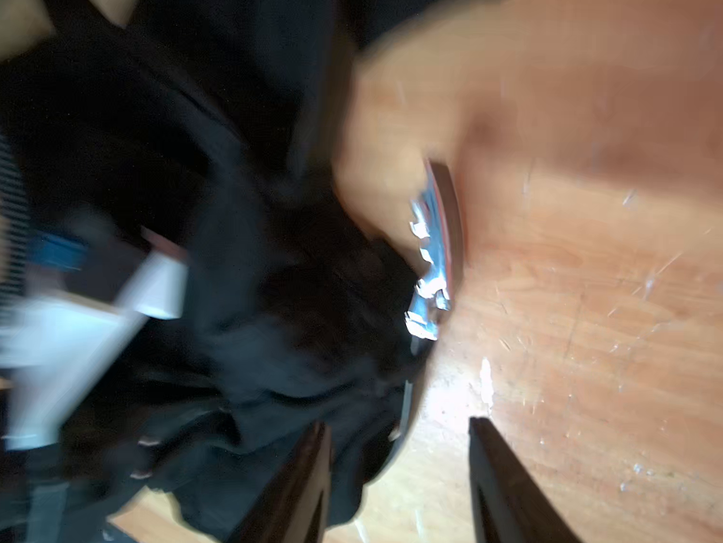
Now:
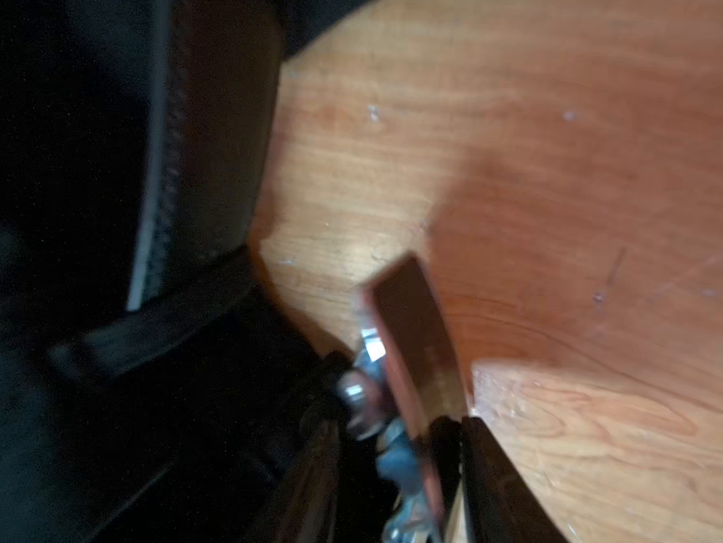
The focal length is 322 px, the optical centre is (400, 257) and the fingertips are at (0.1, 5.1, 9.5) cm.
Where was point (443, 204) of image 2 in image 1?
[453, 141]
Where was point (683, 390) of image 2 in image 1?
[571, 239]
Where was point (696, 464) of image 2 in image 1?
[583, 285]
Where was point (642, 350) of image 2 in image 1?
[548, 218]
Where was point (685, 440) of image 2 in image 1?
[575, 270]
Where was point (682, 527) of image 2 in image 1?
[579, 327]
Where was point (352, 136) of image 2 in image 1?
[390, 110]
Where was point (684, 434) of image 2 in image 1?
[574, 266]
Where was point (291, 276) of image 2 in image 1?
[354, 192]
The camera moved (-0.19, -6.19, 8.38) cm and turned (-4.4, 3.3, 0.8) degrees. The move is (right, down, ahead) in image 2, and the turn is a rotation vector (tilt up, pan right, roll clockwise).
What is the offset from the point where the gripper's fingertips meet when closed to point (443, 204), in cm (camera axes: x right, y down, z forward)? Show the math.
Same point in image 1: (453, 141)
Lens distortion: small, but non-square pixels can throw off triangulation
Depth by eye ≈ 10.4 cm
Right of the camera = (x - centre x) × depth / focal length = (443 - 400) × 10.4 / 322 = 1.4 cm
Down from the camera = (y - centre y) × depth / focal length = (204 - 257) × 10.4 / 322 = -1.7 cm
Offset = (right, down, depth) - fingertips = (1.4, -1.7, 10.4) - (0.1, 5.1, 9.5) = (1.3, -6.8, 0.9) cm
Would the fingertips close on that exact spot? no
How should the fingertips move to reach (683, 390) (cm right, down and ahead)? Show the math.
Same point in image 1: (571, 239)
Lens distortion: small
With the camera's turn undone = (571, 239) rotated by (4.4, -3.3, -0.8) degrees = (549, 213)
Parallax in y = 213 - 390 = -177 px
Pixels from centre = 213 - 257 = -44 px
Depth = (focal length × move down - pixels from centre × move ahead) / parallax = (322 × (-6.19) - (-44) × 8.38) / (-177) = (-1993.18 - (-368.72)) / (-177) = -1624.46 / (-177) = 9.2 cm
Right of the camera ≈ 8.1 cm
Down from the camera ≈ 3.6 cm
Offset = (right, down, depth) - fingertips = (8.1, 3.6, 9.2) - (0.1, 5.1, 9.5) = (8.0, -1.5, -0.3) cm
Would the fingertips close on that exact spot? no
